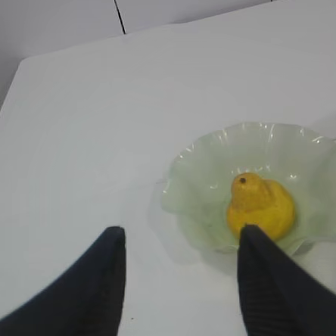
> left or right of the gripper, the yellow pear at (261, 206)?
right
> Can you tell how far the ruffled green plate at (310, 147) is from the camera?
463 mm
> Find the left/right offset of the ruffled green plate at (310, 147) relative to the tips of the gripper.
right 164 mm
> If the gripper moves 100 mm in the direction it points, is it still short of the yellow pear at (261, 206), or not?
yes
